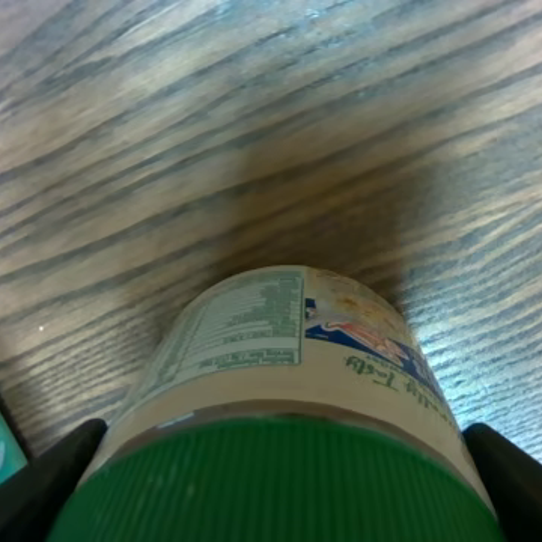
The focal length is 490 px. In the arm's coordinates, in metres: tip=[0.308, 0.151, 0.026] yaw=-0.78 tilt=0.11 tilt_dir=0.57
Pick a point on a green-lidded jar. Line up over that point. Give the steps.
Green-lidded jar: at (282, 438)
Where the gripper would land: (296, 363)
Offset right in the picture ≈ -0.003 m
Offset up in the picture ≈ 0.023 m (measured in the arm's xy plane; from this camera angle, the point appears below the landing spot)
Picture right, in the arm's axes = (cos(yaw), sin(yaw)) = (cos(-0.78), sin(-0.78)) = (0.711, -0.703)
Picture up, in the arm's axes = (-sin(yaw), cos(yaw)) = (0.703, 0.711)
Move = offset right * picture right + offset up * picture up = -0.003 * (0.711, -0.703) + 0.023 * (0.703, 0.711) = (0.014, 0.018) m
Target = tip + move = (0.308, 0.151) + (0.014, 0.018) = (0.322, 0.169) m
Length of the move = sqrt(0.014^2 + 0.018^2) = 0.023 m
Already lined up (within 0.02 m)? 0.023 >= 0.02, so no
